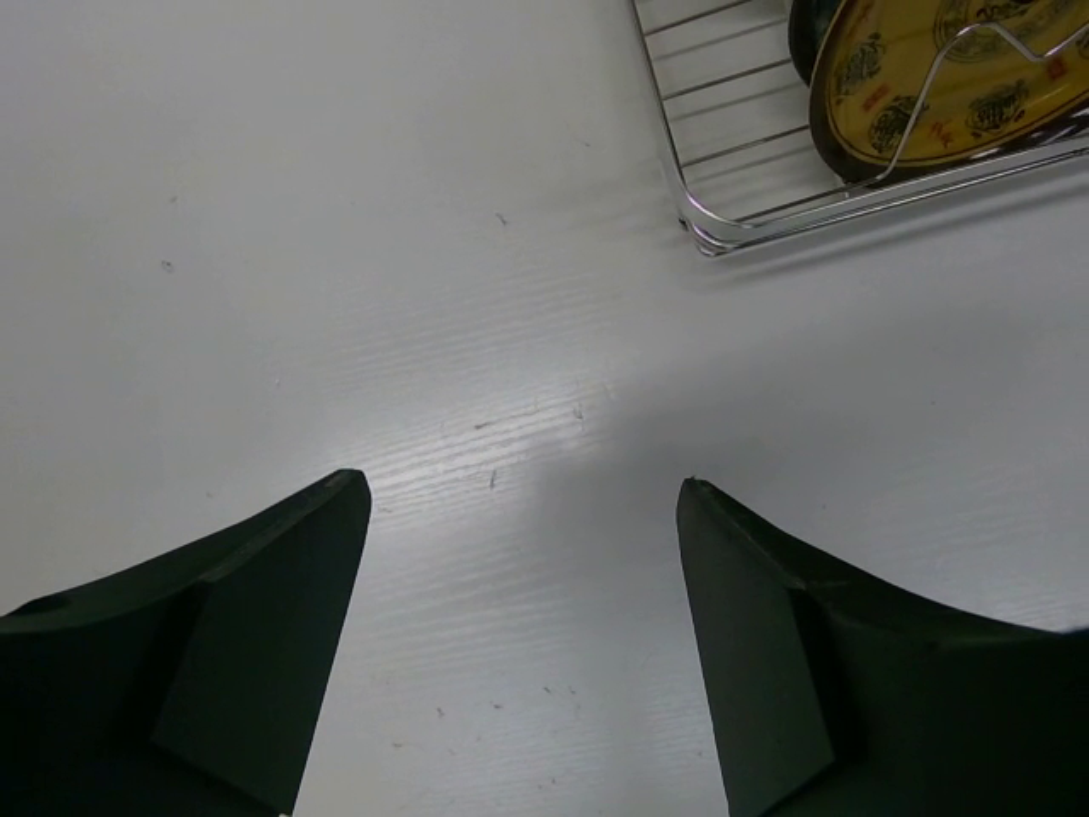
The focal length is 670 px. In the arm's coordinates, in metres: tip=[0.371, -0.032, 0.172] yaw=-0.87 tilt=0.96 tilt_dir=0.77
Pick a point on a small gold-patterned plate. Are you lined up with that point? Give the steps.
Small gold-patterned plate: pixel (992, 101)
Where the gripper would land if it went straight down: (566, 477)
Gap right in the image ≈ 0.166 m
Gap up in the image ≈ 0.146 m
Image right, in the arm's axes = (cos(yaw), sin(yaw)) = (cos(-0.87), sin(-0.87)) = (0.645, -0.764)
Image up, in the arm's axes = (-sin(yaw), cos(yaw)) = (0.764, 0.645)
Move = gap right × image right + gap up × image up = 0.166 × (0.645, -0.764) + 0.146 × (0.764, 0.645) = (0.219, -0.033) m
Goal = tip + move = (0.371, -0.032) + (0.219, -0.033) = (0.590, -0.065) m
Length of the move = √(0.219² + (-0.033)²) = 0.221 m
Lined up (within 0.02 m)? 0.221 ≥ 0.02, so no
